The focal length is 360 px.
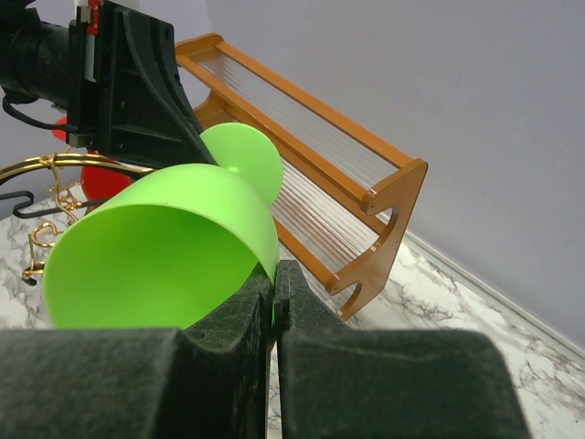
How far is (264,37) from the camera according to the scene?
0.795 m

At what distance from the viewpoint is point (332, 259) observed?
70.6 centimetres

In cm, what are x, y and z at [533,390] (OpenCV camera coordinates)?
(36.7, 26.0, 54.5)

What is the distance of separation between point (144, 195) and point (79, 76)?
0.165 metres

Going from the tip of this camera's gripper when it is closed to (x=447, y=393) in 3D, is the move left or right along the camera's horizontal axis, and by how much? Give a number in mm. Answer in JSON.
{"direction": "right", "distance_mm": 20}

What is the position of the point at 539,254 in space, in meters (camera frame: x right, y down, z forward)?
(0.394, 0.054, 0.572)

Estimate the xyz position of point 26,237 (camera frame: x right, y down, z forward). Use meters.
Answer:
(-0.558, 0.034, 0.742)

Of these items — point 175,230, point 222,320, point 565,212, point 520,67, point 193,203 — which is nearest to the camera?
point 222,320

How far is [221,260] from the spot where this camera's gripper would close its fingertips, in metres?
0.046

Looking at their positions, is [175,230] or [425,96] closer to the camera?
[175,230]

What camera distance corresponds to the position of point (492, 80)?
49.3cm

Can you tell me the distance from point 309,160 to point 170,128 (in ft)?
0.729

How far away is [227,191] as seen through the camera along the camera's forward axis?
142mm

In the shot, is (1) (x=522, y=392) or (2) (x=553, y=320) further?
(2) (x=553, y=320)

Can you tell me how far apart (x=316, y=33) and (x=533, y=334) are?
664mm

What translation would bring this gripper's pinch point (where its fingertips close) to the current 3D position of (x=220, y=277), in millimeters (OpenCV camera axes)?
(-31, 10, 34)

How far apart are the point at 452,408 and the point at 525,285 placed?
71.3cm

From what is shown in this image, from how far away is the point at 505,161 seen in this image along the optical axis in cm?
53.6

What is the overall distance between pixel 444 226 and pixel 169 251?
619mm

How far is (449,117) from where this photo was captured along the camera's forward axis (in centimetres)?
56.9

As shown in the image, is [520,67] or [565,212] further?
[565,212]

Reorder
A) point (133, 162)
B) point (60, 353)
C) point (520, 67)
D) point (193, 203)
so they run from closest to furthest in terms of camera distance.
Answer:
1. point (60, 353)
2. point (193, 203)
3. point (133, 162)
4. point (520, 67)

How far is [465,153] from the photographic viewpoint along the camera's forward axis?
0.579 meters

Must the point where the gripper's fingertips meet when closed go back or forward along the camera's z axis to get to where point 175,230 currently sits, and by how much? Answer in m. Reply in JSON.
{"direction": "forward", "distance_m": 0.026}

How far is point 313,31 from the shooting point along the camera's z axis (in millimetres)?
684

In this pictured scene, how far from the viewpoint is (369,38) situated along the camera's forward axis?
1.978 feet

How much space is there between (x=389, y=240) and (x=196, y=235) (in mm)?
378
